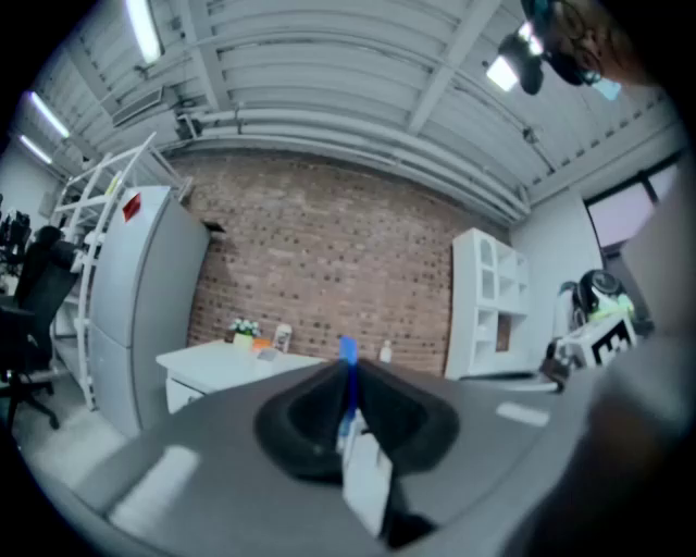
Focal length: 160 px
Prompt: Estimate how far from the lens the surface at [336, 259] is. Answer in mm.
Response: Close to 1224 mm.

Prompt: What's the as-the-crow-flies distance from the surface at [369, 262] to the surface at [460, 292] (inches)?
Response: It's about 32.3 in.

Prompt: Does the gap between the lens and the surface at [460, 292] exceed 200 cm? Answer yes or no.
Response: no

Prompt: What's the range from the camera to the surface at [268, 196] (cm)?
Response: 121.6 cm from the camera.

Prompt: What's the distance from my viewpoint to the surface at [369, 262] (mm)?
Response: It's about 1267 mm away.

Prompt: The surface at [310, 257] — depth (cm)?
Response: About 119.1 cm.

